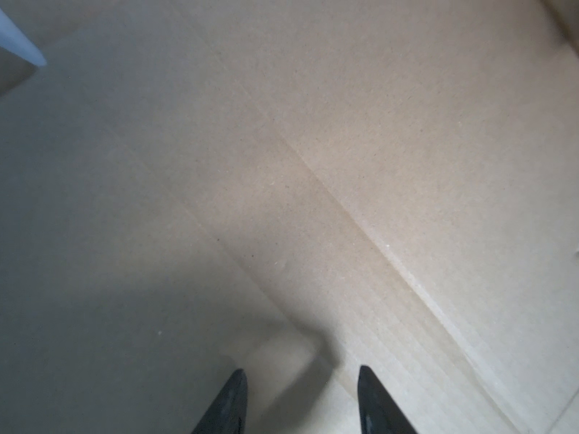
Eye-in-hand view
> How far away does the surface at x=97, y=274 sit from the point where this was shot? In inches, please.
3.7
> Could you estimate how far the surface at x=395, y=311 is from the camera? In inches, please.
4.3
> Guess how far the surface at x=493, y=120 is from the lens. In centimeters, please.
13.7
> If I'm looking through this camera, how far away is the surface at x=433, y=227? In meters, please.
0.119
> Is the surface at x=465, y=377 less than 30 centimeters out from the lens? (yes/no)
Yes.
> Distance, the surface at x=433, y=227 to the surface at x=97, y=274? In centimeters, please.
14.7
